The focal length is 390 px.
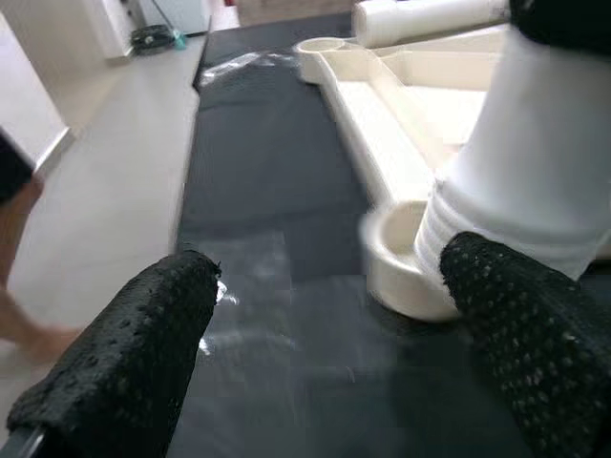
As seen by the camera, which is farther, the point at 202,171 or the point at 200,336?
the point at 202,171

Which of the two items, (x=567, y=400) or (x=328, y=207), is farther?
(x=328, y=207)

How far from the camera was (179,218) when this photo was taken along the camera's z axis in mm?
299

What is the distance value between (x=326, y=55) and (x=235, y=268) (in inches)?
11.55

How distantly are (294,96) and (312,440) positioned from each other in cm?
38.2

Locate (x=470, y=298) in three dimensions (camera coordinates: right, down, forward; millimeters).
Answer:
(37, 17, 89)

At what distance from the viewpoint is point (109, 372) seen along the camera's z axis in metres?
0.056

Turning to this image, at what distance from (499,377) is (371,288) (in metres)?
0.144

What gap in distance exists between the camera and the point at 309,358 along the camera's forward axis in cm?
19.9

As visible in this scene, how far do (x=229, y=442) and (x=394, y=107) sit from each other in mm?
308

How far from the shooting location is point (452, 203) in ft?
0.440

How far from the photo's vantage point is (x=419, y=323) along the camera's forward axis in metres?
0.205

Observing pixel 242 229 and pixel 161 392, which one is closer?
pixel 161 392

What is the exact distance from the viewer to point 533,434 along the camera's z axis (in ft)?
0.225

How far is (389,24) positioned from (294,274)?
11.29 inches

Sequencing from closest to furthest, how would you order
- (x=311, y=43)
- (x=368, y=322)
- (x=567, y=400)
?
(x=567, y=400)
(x=368, y=322)
(x=311, y=43)

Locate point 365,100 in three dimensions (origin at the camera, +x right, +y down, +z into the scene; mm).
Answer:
(55, -127, 393)

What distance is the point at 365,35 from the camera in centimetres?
41.1

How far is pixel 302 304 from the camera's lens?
224mm

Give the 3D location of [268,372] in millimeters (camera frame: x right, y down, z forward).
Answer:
(-22, 76, 194)

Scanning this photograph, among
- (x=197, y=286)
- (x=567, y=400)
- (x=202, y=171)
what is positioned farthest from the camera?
(x=202, y=171)

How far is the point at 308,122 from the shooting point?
0.405 meters

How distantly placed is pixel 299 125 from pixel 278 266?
200 mm
